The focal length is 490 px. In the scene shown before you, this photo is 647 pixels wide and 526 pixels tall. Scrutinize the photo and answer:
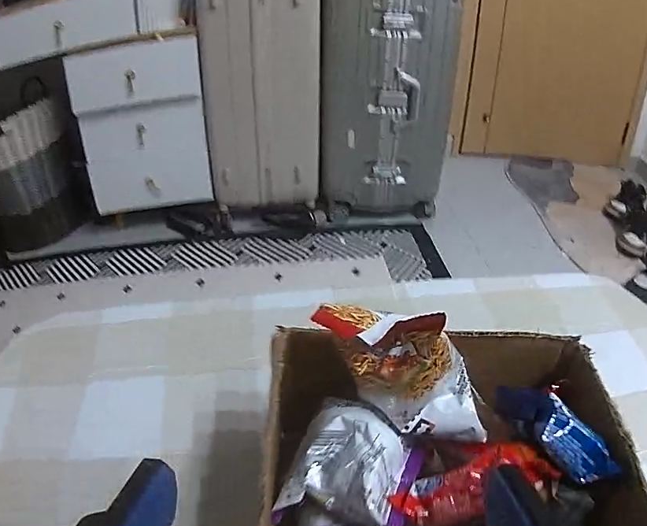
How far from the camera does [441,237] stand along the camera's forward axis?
172.8 centimetres

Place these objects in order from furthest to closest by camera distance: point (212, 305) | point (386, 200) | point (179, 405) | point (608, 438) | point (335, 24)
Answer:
point (386, 200), point (335, 24), point (212, 305), point (179, 405), point (608, 438)

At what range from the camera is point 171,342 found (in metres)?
0.453

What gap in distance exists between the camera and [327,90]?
154.3cm

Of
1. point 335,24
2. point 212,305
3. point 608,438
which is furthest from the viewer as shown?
point 335,24

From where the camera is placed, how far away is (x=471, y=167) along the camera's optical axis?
7.500 feet

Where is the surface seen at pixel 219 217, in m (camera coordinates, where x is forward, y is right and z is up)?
(1.698, -0.364, 0.165)

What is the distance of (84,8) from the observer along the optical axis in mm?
1173

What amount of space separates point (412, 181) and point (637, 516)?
63.56 inches

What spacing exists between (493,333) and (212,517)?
0.235m

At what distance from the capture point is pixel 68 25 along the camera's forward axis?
1187mm

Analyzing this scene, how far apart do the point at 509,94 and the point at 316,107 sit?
1.260m

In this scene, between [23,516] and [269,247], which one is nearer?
[23,516]

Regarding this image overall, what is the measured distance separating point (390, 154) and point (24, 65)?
50.00 inches

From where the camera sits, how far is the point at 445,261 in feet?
5.271

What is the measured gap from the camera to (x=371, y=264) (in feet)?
5.076

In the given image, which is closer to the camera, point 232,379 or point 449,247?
point 232,379

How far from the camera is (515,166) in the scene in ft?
7.723

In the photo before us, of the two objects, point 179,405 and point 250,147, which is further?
point 250,147

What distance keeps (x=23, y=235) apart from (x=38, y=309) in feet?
1.242

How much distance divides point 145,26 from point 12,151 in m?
0.589

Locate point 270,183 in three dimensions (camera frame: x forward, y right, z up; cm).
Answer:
(168.6, -18.4, 28.2)

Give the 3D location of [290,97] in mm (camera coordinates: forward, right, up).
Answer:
(1522, -108, 542)
